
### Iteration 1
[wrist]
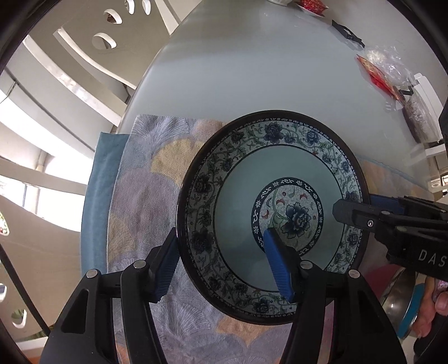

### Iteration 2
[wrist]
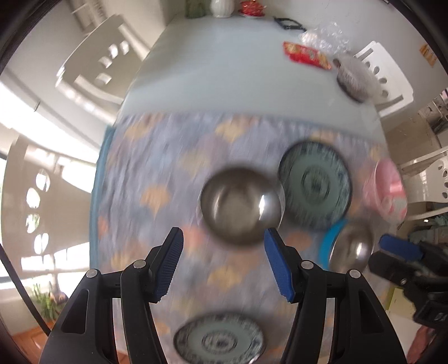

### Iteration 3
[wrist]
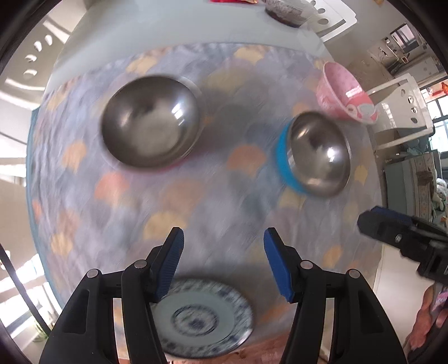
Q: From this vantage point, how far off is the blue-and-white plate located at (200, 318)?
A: 18.6 centimeters
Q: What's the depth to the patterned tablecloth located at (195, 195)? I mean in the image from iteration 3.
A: 19.6 centimeters
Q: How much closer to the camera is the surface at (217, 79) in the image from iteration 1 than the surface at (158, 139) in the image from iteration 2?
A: 7.4 centimeters
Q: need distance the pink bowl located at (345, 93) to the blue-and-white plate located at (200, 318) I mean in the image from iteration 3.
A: 49.5 centimeters
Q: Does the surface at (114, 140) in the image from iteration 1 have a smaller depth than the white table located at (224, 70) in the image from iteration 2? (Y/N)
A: Y
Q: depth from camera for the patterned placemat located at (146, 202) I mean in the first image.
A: 14.7 centimeters
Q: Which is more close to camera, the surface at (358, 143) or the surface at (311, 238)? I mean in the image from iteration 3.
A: the surface at (311, 238)
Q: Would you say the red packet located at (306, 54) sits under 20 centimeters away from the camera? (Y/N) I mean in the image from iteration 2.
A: N
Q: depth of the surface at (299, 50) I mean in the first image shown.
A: 26.0 centimeters
